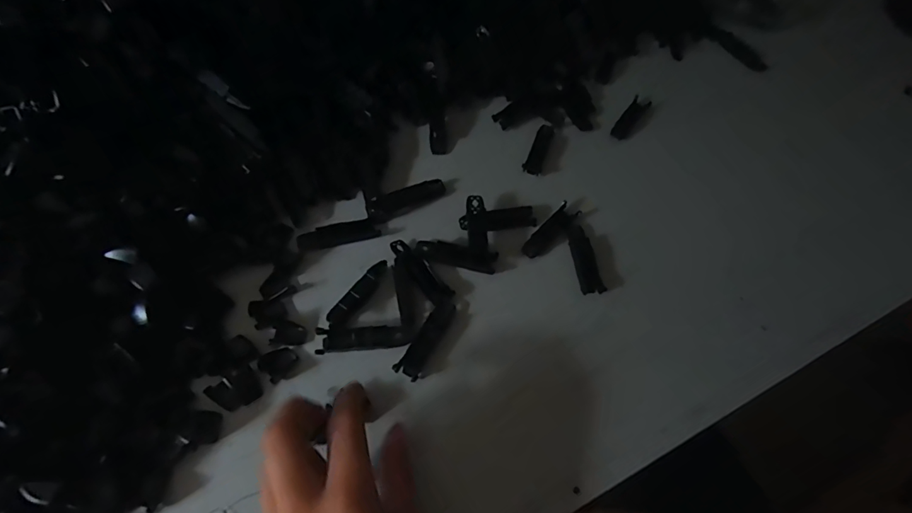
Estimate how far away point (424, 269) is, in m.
0.36
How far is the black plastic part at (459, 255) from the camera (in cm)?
37.8
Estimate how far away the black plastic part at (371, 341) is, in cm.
34.0
